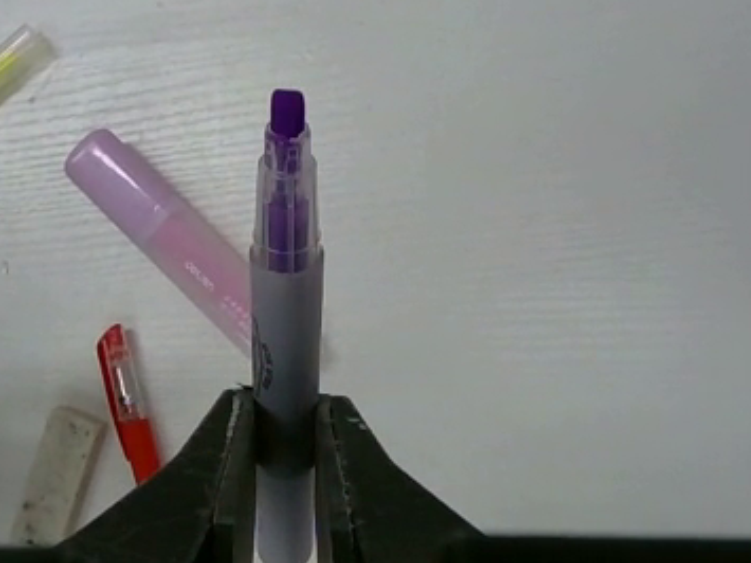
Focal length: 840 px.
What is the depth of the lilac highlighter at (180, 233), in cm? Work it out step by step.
Physical size ≈ 2.5 cm
Opposite edges: (152, 262), (200, 214)
Apparent size = sqrt((200 - 152)^2 + (262 - 214)^2) = 68 px
Distance from the camera = focal length * physical size / apparent size = 840 * 2.5 / 68 = 30.9 cm
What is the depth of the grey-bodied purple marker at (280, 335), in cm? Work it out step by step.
Physical size ≈ 1.0 cm
Opposite edges: (254, 335), (320, 335)
Apparent size = 320 - 254 = 66 px
Distance from the camera = focal length * physical size / apparent size = 840 * 1.0 / 66 = 12.7 cm
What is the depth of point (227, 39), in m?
0.317
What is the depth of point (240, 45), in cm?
31.6
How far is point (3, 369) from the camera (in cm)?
32.7
